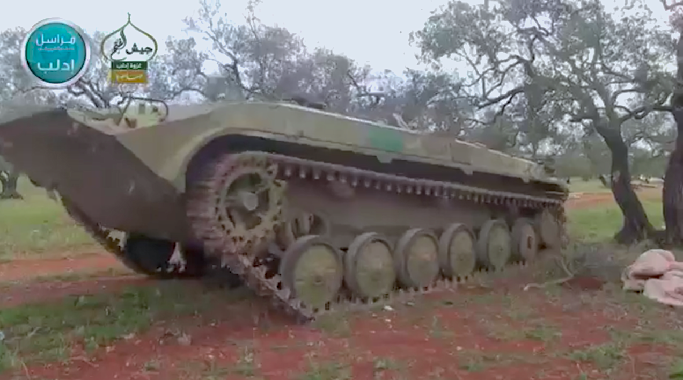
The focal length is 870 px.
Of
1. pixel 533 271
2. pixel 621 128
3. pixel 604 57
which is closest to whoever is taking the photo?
pixel 533 271

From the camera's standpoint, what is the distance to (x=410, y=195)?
9.96 m

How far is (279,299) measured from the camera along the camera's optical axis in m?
7.58

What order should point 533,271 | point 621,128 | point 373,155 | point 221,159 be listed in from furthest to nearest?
point 621,128, point 533,271, point 373,155, point 221,159

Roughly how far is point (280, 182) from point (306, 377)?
232cm

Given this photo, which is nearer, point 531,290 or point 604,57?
point 531,290

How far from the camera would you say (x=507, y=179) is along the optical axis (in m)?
11.5

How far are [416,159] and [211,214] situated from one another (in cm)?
302

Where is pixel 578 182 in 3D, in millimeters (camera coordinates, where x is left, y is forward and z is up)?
(-12611, 46375, 415)

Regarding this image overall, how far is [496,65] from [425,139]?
7885mm

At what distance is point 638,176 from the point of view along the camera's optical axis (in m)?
23.9

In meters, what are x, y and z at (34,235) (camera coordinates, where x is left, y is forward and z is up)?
(6.58, 18.62, -0.97)

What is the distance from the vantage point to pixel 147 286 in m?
9.69

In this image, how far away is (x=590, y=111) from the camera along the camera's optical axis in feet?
49.4

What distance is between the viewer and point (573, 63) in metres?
14.6

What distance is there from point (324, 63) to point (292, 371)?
1904cm

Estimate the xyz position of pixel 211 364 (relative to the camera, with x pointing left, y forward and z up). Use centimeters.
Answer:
(92, 613, -123)

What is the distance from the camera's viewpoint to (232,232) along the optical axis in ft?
23.6

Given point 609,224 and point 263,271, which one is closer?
point 263,271

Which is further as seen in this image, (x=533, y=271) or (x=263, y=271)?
(x=533, y=271)

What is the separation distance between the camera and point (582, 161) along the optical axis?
71.3 feet

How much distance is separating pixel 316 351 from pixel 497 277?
459 centimetres

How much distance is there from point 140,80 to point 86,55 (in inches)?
49.7
